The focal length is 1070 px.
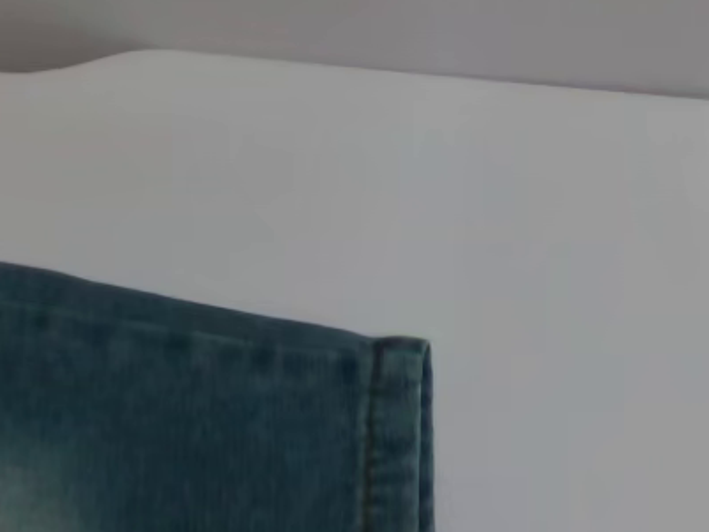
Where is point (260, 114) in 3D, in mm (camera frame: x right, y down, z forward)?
(-37, -61, 437)

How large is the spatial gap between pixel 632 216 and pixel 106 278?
0.199m

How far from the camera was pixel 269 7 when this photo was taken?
0.437 m

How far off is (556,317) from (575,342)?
12 millimetres

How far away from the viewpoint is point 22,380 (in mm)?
342

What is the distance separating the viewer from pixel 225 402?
342mm

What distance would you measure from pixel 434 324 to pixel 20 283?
0.140 meters

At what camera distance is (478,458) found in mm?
338

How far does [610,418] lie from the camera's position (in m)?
0.352

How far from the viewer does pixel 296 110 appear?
44.0 cm

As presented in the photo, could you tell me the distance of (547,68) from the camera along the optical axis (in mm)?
453

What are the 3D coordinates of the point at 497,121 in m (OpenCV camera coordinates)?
(0.060, -0.060, 0.446)

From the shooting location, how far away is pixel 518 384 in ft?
1.176

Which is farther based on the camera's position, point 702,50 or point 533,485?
point 702,50

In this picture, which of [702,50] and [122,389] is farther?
[702,50]

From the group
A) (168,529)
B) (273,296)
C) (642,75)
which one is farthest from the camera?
(642,75)

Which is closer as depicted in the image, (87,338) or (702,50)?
(87,338)

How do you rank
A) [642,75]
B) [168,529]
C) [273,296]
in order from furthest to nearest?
[642,75]
[273,296]
[168,529]

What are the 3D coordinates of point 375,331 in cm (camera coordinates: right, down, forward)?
(0.7, 2.3, 36.8)

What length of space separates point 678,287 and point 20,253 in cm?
23.6

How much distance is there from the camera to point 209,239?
39.0 cm

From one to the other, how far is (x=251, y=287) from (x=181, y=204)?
4.7 centimetres

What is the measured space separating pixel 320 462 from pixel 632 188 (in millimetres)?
181
